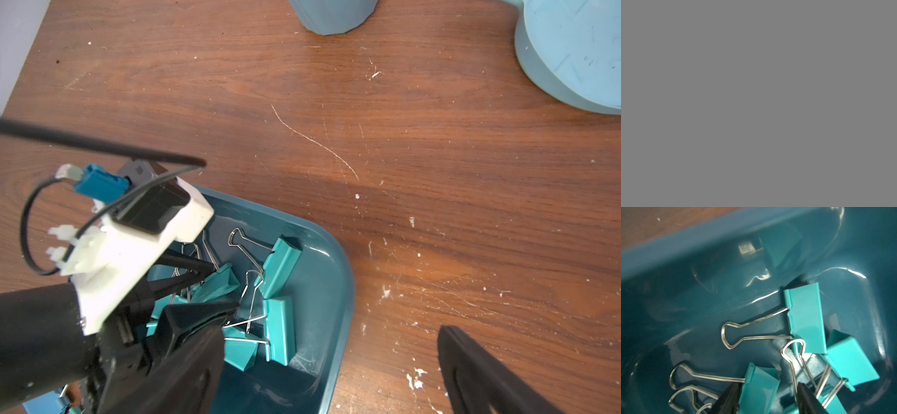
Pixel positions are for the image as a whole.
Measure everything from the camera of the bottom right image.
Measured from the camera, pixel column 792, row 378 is 100 millimeters away.
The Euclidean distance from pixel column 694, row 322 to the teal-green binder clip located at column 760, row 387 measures 65 millimeters.
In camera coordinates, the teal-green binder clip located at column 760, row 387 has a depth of 82 millimeters.
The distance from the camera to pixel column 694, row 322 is 89 millimeters.
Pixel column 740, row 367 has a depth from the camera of 95 millimeters.
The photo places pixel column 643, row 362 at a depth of 87 millimeters.
